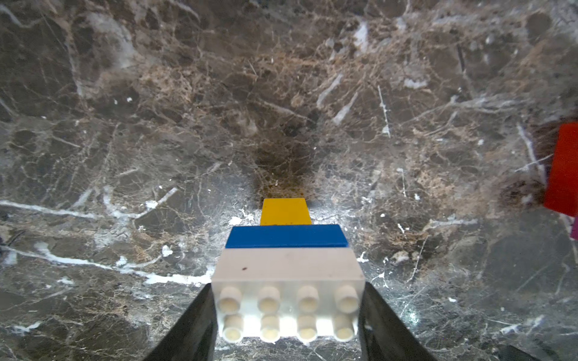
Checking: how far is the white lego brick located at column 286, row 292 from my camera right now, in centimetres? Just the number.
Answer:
8.4
